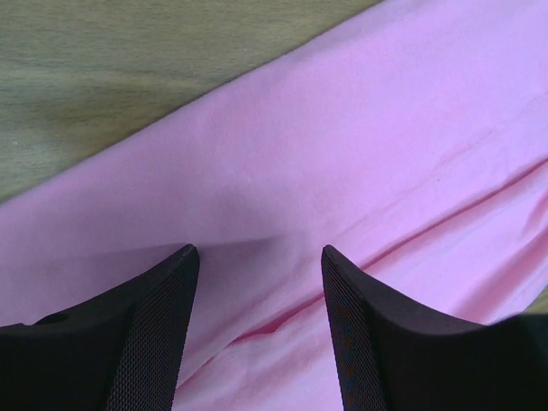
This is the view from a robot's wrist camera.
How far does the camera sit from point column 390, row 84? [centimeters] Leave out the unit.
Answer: 18.1
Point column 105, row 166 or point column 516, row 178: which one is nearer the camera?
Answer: point column 105, row 166
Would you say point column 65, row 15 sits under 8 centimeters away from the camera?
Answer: no
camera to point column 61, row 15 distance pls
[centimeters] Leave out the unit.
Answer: 12.0
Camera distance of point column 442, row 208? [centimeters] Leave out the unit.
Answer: 21.2
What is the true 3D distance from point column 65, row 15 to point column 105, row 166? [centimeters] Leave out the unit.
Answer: 5.3
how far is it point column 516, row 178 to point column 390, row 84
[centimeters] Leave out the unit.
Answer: 12.4
